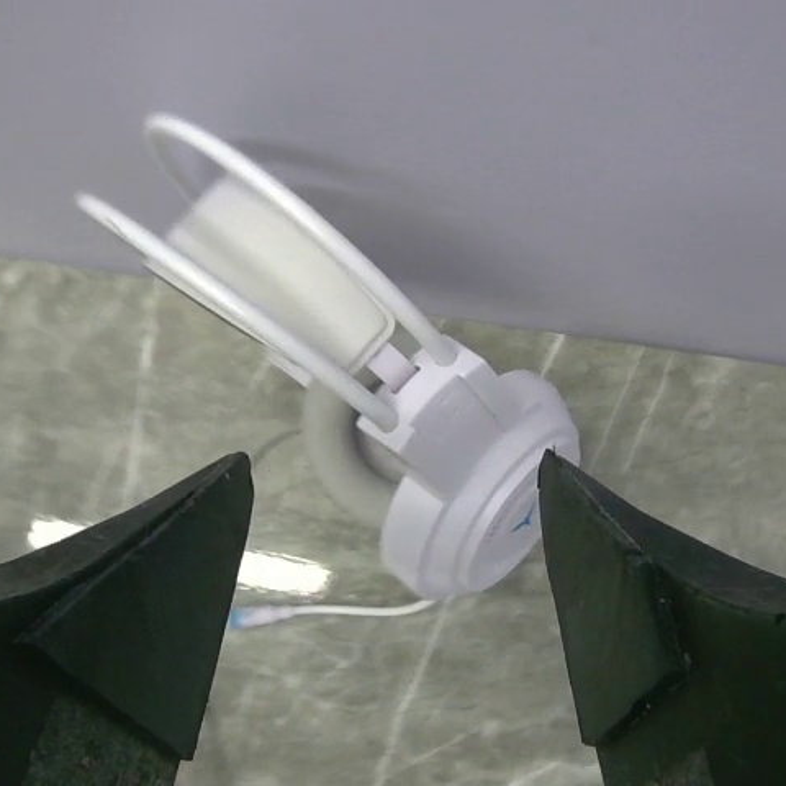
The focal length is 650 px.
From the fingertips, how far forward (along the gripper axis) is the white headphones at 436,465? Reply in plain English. Along where the gripper points, the separation between its tips and the white headphones at 436,465 is 3.2 cm.
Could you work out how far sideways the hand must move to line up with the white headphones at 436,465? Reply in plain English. Lining my fingers up with the white headphones at 436,465 takes a sideways move of 1.2 cm to the right.
